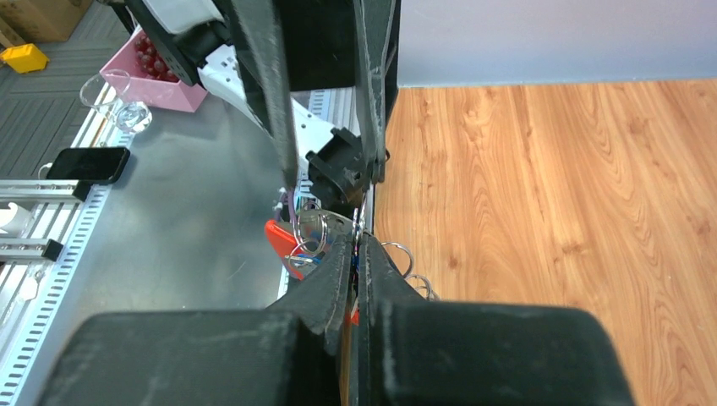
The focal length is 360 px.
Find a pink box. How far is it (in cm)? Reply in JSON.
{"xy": [165, 95], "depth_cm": 67.9}
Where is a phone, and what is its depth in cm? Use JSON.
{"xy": [93, 165], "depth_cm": 65.2}
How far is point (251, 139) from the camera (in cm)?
66.2
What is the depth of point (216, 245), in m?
0.56
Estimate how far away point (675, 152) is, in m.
0.56
